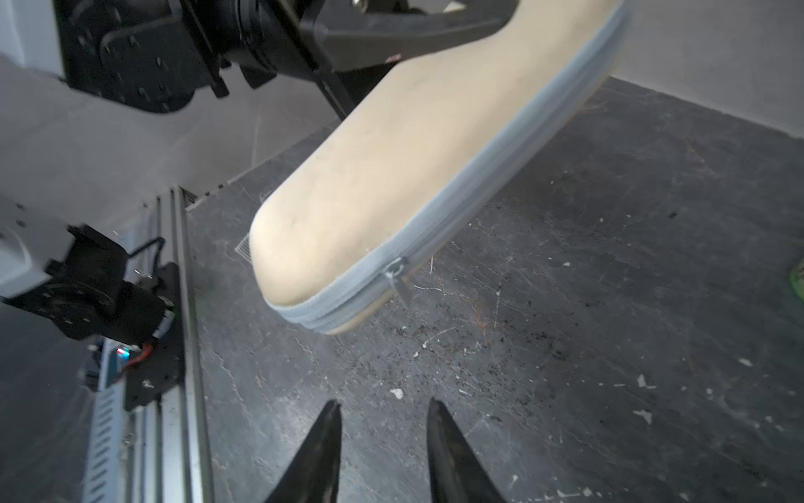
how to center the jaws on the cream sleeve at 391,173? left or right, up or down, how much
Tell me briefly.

0.000 m right and 0.065 m up.

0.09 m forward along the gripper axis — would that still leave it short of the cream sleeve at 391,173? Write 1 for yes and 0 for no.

0

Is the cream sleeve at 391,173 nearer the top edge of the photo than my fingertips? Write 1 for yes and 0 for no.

1.

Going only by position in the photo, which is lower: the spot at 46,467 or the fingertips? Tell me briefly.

In the photo, the spot at 46,467 appears lower than the fingertips.

